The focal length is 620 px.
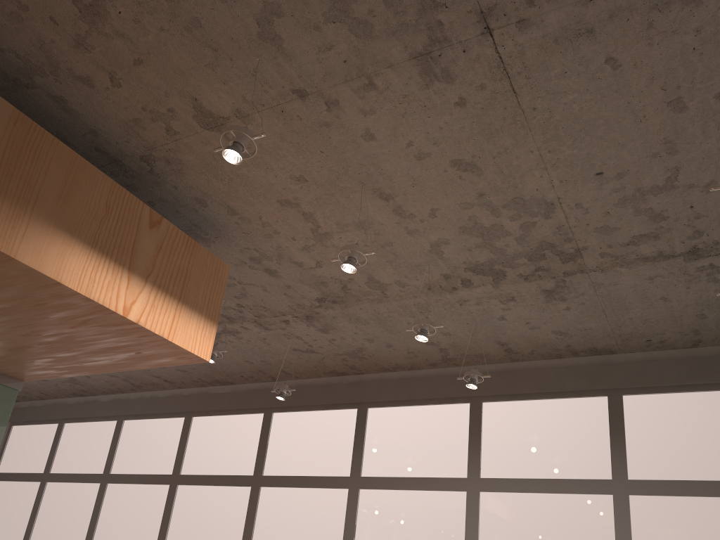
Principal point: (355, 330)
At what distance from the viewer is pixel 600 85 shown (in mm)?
2285

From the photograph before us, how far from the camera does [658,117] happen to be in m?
2.39

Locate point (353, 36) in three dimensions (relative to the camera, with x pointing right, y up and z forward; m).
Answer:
(-0.01, 1.04, 2.20)

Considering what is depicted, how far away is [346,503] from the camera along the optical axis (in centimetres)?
509

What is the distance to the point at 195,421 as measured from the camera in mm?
6289

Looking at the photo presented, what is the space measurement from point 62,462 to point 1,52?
5.63 m

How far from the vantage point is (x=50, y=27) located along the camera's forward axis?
7.61 feet

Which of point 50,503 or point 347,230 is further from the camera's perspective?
point 50,503

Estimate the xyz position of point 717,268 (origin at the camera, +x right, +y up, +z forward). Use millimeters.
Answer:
(1941, 329, 3326)

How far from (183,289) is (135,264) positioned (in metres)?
0.31

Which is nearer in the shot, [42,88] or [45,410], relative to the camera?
[42,88]

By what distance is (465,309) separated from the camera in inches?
161

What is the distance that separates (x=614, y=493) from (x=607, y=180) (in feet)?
7.56

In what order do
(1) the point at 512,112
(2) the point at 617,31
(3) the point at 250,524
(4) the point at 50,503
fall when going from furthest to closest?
1. (4) the point at 50,503
2. (3) the point at 250,524
3. (1) the point at 512,112
4. (2) the point at 617,31

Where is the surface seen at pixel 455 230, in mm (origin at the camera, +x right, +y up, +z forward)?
(525, 526, 3262)

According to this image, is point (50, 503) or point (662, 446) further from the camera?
point (50, 503)

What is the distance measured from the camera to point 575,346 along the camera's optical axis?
14.7ft

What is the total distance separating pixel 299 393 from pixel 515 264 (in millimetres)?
2808

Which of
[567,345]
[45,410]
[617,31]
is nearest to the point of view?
[617,31]

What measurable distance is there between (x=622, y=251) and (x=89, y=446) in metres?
5.97

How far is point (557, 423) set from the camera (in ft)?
14.8

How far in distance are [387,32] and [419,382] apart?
3349 millimetres

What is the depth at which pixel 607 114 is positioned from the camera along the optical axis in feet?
7.91
